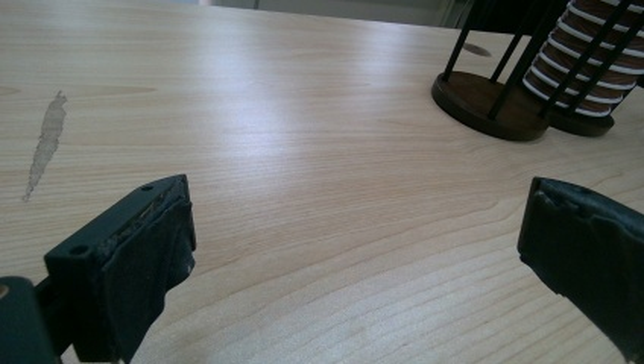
> Which is the closer of the two, the spot at 56,114 or the spot at 333,257?
spot at 333,257
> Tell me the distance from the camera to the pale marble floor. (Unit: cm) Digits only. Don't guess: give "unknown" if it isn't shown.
unknown
> Find the distance between the spot at 292,331 and the camera. (Unit: cm) Digits only.
12.2
